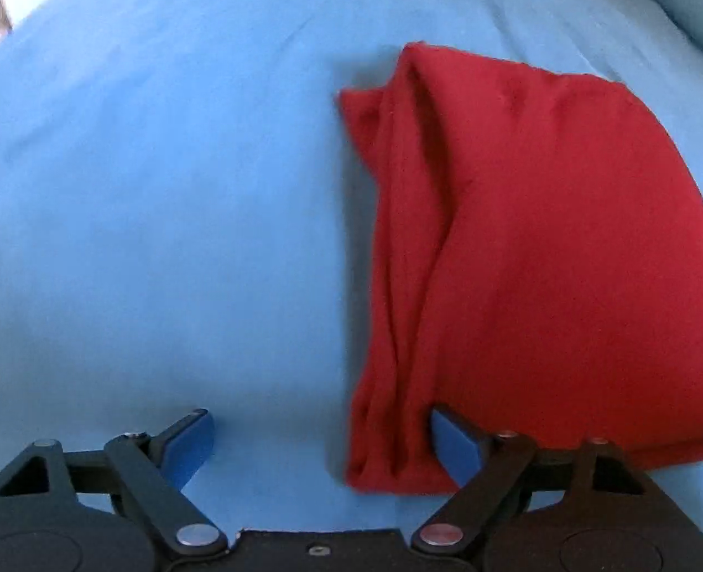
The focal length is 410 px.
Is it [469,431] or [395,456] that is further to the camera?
[395,456]

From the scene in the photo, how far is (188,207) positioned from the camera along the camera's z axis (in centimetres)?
19.5

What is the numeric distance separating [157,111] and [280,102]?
0.262 feet

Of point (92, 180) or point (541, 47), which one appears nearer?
point (92, 180)

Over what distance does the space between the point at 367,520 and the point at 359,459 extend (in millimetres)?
24

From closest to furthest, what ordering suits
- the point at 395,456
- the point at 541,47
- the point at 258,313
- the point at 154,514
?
1. the point at 154,514
2. the point at 395,456
3. the point at 258,313
4. the point at 541,47

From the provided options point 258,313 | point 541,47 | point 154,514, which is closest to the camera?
point 154,514

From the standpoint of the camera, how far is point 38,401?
14.3cm

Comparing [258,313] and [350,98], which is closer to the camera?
[258,313]

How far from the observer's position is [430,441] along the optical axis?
14.2 centimetres

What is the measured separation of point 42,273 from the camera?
0.556ft

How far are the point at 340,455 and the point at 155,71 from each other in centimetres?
27.9

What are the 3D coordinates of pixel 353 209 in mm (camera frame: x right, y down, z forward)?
(1, -39, 204)

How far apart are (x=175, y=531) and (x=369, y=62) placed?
0.994 feet

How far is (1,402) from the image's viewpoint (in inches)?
5.50

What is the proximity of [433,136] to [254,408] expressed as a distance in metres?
0.149

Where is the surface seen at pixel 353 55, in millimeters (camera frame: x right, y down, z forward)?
(5, -174, 275)

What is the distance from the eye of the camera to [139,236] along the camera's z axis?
0.606 feet

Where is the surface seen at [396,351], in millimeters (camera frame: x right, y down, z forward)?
(18, 25, 156)

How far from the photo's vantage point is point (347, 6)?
0.317m

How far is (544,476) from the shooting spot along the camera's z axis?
8.6 centimetres

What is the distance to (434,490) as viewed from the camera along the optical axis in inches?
5.41

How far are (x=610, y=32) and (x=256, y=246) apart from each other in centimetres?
62.2
